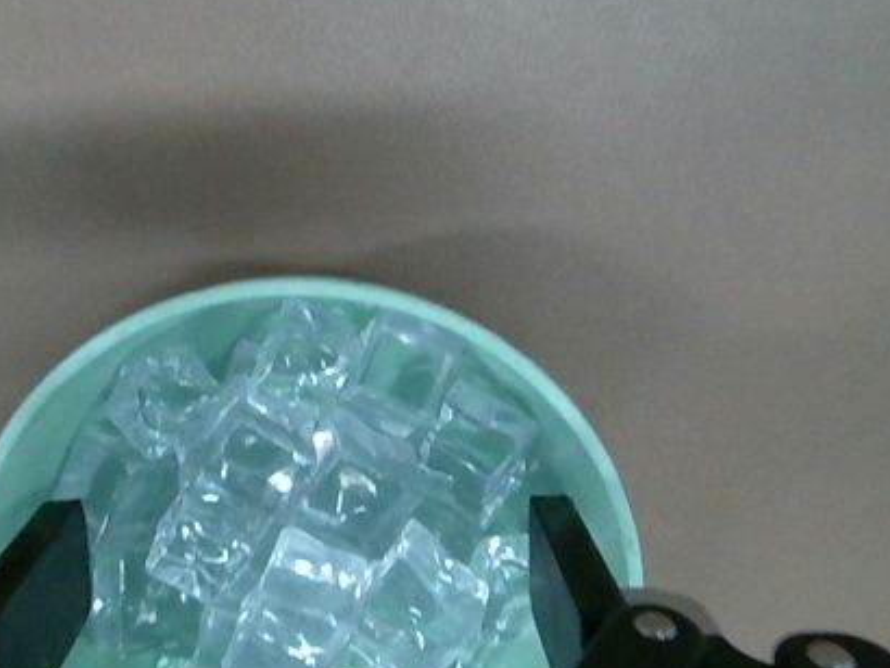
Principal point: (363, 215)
**Question:** in camera coordinates (x right, y up, z backward), what is the position of the ice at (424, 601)? use cm.
**Answer:** (1.4, -8.9, -19.4)

